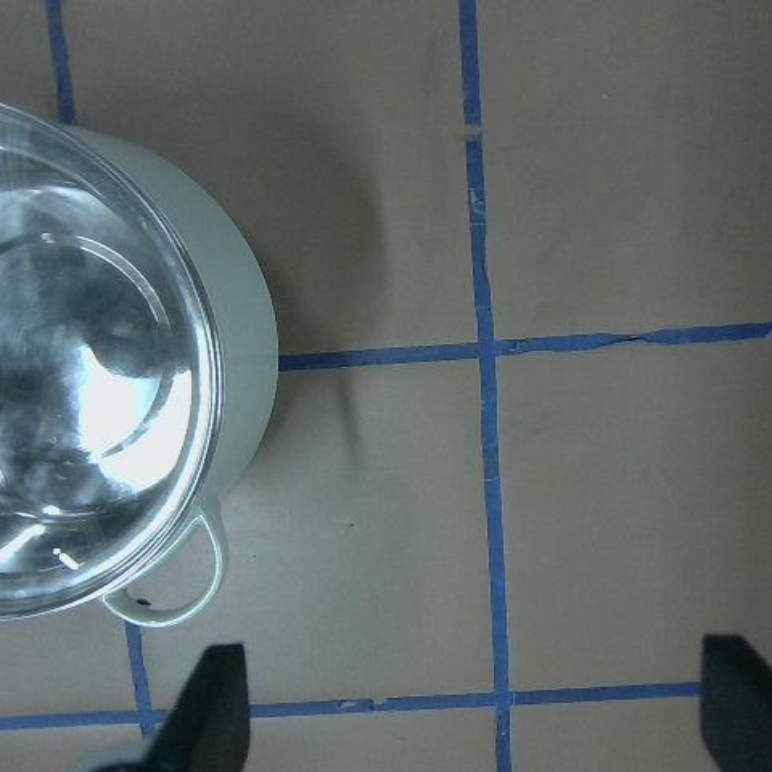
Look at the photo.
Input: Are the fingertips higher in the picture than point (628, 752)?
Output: Yes.
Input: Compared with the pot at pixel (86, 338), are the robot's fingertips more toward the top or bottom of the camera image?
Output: The robot's fingertips are closer to the bottom edge than the pot at pixel (86, 338).
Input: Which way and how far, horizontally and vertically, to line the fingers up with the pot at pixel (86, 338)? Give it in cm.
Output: Jog 20.1cm left and 6.1cm up.
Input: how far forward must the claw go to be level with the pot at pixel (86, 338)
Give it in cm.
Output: Around 27.4cm forward.
